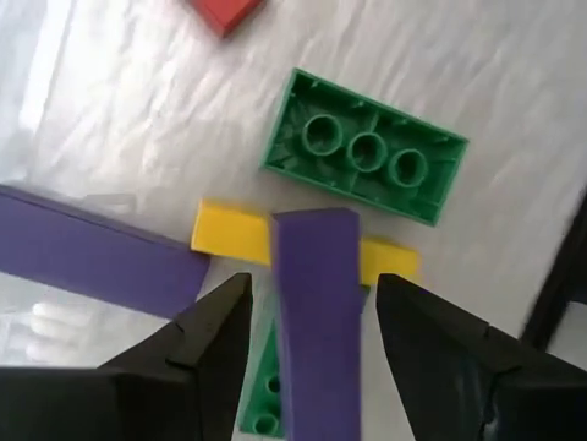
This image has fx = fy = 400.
* **the yellow block at (226, 230) depth estimate:** 12.7 centimetres.
* **viewer distance to the long purple block at (318, 305):** 12.0 centimetres.
* **camera depth of the spot at (434, 147):** 14.1 centimetres.
* **farther one between the green block at (368, 145) and the spot at (228, 288):** The green block at (368, 145).
* **spatial distance the spot at (384, 219) to the green block at (368, 145):** 4.2 centimetres.
* **range to the spot at (367, 399):** 17.6 centimetres.
* **spatial distance the long purple block at (318, 305) to the yellow block at (226, 230):** 3.7 centimetres.
